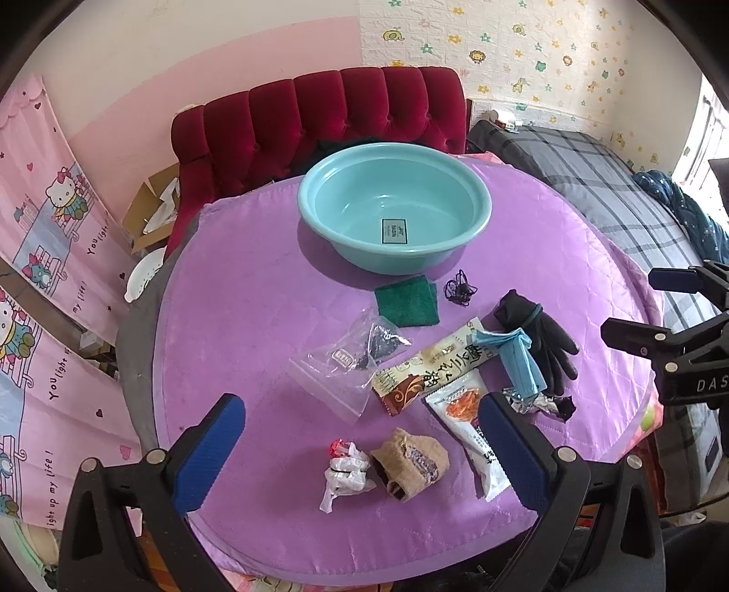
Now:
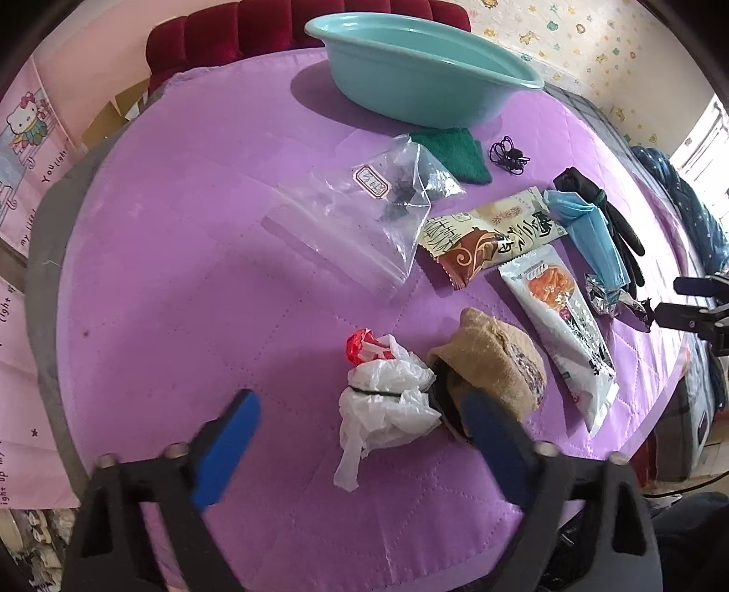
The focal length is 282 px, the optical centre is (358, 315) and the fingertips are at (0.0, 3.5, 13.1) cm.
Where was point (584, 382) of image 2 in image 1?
[481, 467]
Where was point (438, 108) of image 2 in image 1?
[401, 265]
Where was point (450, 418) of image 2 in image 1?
[385, 483]
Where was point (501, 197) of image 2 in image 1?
[441, 339]
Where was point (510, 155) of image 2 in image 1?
[460, 291]
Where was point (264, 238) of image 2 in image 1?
[289, 383]
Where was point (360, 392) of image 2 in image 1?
[333, 470]
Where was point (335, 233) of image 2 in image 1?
[323, 388]
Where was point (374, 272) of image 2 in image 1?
[344, 410]
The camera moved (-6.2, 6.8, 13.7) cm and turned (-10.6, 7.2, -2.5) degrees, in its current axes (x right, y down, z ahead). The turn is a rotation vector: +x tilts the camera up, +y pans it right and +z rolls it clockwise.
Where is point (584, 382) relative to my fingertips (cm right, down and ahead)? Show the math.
Match in image 1: (481, 467)
Lens distortion: too large to triangulate
Estimated depth ≈ 13.7 cm
Right of the camera ≈ 14.9 cm
Down from the camera ≈ 4.4 cm
Offset = (right, down, depth) - fingertips = (14.9, 4.4, 13.7) - (0.0, 3.5, 13.1) = (14.9, 0.9, 0.6) cm
Between the fingers? no
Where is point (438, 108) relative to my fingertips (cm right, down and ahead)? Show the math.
Match in image 1: (401, 265)
Lens distortion: too large to triangulate
Estimated depth ≈ 19.7 cm
Right of the camera ≈ 7.3 cm
Down from the camera ≈ -18.8 cm
Offset = (right, down, depth) - fingertips = (7.3, -18.8, 19.7) - (0.0, 3.5, 13.1) = (7.3, -22.3, 6.6) cm
Between the fingers? no
